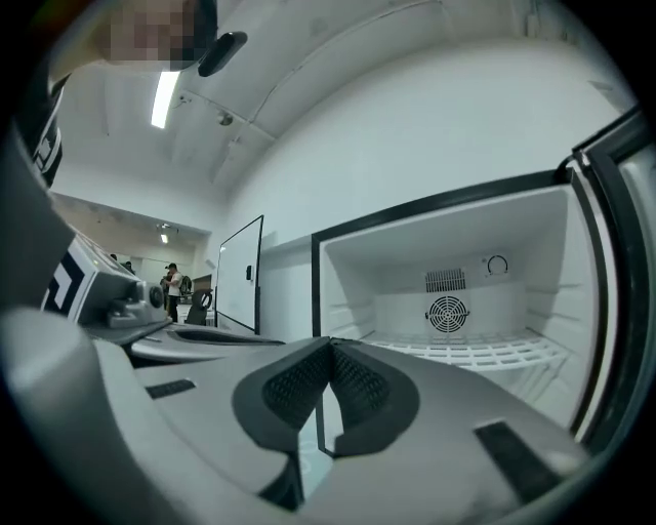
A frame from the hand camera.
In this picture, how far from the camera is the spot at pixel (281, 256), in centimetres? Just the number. 134.9
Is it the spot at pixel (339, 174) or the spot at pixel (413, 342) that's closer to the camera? spot at pixel (413, 342)
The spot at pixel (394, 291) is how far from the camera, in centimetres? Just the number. 36.7
